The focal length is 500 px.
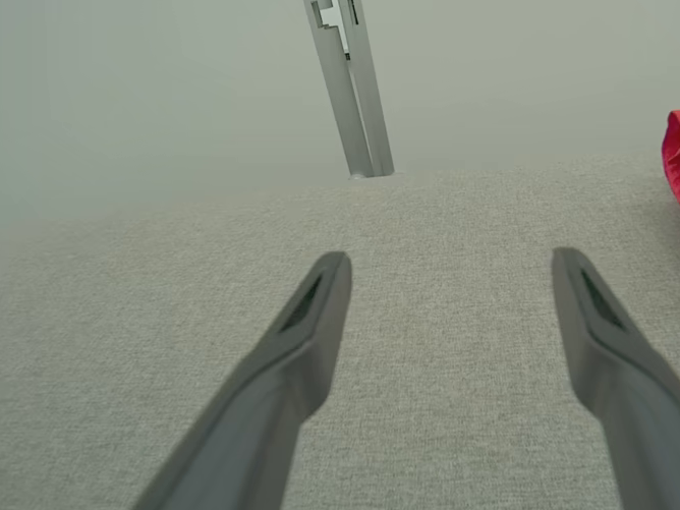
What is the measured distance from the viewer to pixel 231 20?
2.412ft

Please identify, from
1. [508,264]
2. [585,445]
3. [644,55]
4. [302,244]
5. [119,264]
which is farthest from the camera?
[644,55]

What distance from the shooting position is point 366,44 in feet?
2.298

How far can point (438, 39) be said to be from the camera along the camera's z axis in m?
0.671

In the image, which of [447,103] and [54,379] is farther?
[447,103]

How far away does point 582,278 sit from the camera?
0.289 feet

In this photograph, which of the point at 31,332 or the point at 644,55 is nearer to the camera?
the point at 31,332

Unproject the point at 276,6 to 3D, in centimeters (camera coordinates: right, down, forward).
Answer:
(-8.9, -35.0, 71.1)

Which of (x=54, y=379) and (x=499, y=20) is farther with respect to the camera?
(x=499, y=20)

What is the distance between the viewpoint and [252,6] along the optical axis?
718 millimetres

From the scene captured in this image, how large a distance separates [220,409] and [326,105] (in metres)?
0.744

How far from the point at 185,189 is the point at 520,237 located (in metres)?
0.707

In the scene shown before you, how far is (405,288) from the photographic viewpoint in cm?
30.7

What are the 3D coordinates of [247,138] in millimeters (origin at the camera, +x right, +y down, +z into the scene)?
(-145, -188, 836)

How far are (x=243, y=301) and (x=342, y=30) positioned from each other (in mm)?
504

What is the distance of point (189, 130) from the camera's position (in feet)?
2.789

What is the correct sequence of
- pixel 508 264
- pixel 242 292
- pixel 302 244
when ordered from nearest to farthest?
pixel 508 264
pixel 242 292
pixel 302 244

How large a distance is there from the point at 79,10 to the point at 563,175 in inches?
29.09

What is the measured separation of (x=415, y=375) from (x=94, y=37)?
77.9 cm

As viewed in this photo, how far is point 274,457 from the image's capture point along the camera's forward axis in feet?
0.249

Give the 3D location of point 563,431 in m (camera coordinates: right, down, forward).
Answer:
(0.094, 0.075, 0.204)

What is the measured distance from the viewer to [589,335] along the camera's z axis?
0.253 ft

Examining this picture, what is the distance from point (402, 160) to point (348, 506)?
2.095ft
